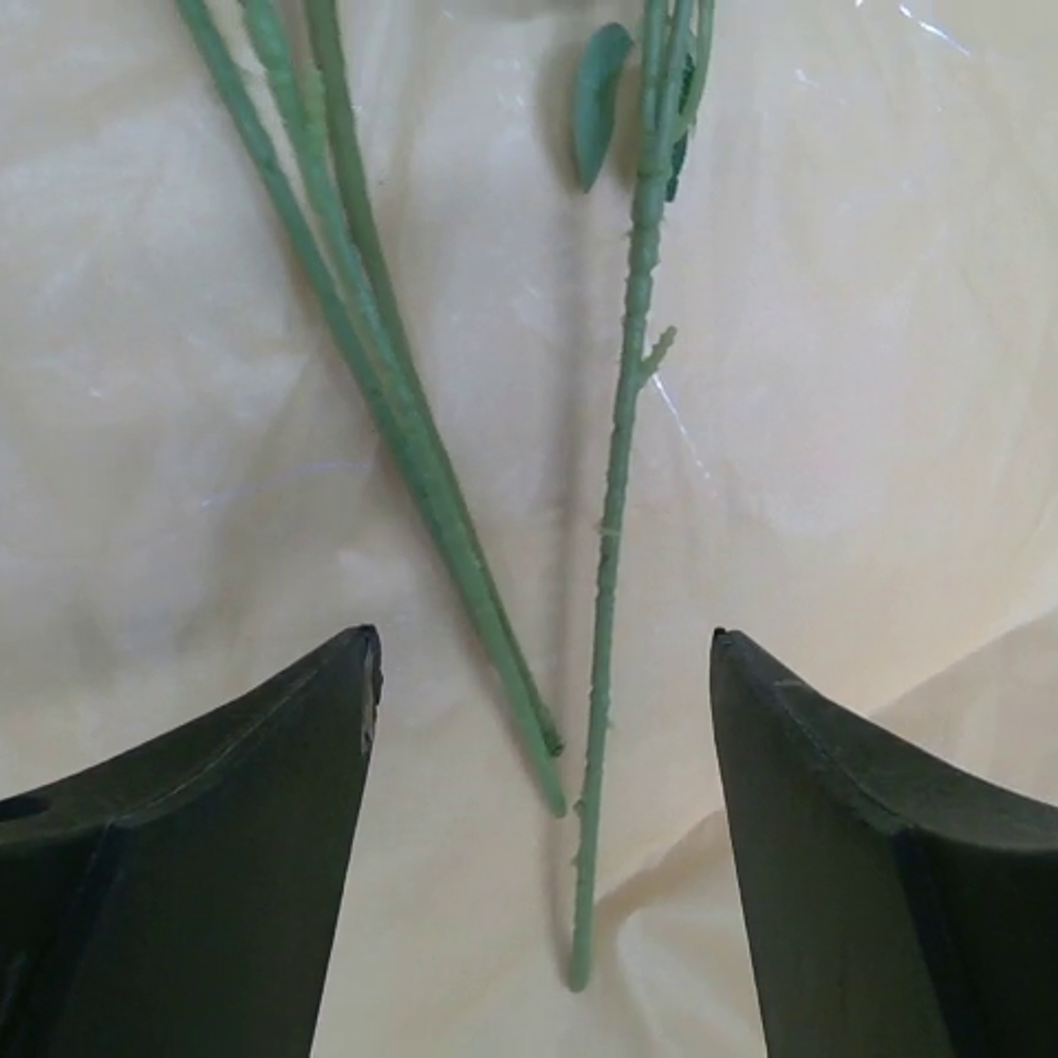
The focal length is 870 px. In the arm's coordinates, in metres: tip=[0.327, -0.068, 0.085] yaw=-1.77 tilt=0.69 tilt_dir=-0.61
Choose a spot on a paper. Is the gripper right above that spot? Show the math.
Paper: at (957, 225)
Going straight down, the gripper lands at: (467, 552)
Offset right in the picture: about 0.136 m
Offset up in the picture: about 0.079 m
Picture right, in the arm's axes = (cos(yaw), sin(yaw)) = (cos(-1.77), sin(-1.77)) = (-0.198, -0.980)
Picture up, in the arm's axes = (-sin(yaw), cos(yaw)) = (0.980, -0.198)
Move = offset right * picture right + offset up * picture up = 0.136 * (-0.198, -0.980) + 0.079 * (0.980, -0.198) = (0.050, -0.149) m
New position = tip + move = (0.327, -0.068) + (0.050, -0.149) = (0.377, -0.217) m
Length of the move = sqrt(0.050^2 + (-0.149)^2) = 0.157 m
Lined up (within 0.02 m)? 0.157 >= 0.02, so no
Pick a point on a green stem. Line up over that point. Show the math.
Green stem: at (664, 54)
Going straight down, the gripper lands at: (467, 552)
Offset right in the picture: about 0.046 m
Offset up in the picture: about 0.111 m
Picture right, in the arm's axes = (cos(yaw), sin(yaw)) = (cos(-1.77), sin(-1.77)) = (-0.198, -0.980)
Picture up, in the arm's axes = (-sin(yaw), cos(yaw)) = (0.980, -0.198)
Move = offset right * picture right + offset up * picture up = 0.046 * (-0.198, -0.980) + 0.111 * (0.980, -0.198) = (0.100, -0.067) m
New position = tip + move = (0.327, -0.068) + (0.100, -0.067) = (0.427, -0.135) m
Length of the move = sqrt(0.100^2 + (-0.067)^2) = 0.120 m
Already lined up (within 0.02 m)? 0.120 >= 0.02, so no
